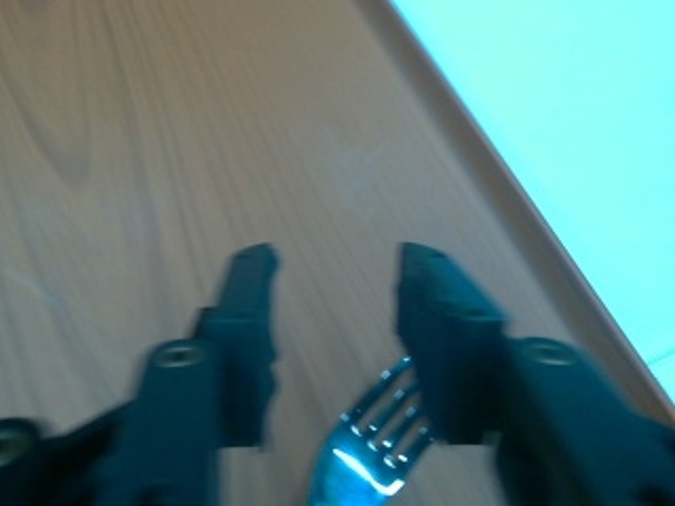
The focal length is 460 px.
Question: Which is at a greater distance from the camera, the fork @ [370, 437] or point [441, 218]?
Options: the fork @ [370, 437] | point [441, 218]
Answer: point [441, 218]

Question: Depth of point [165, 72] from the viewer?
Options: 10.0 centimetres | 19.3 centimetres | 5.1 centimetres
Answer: 19.3 centimetres

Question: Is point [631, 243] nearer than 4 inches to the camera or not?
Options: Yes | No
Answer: No

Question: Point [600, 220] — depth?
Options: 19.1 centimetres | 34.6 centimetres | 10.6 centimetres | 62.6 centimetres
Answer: 19.1 centimetres

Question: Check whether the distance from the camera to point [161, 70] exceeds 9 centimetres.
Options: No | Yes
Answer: Yes

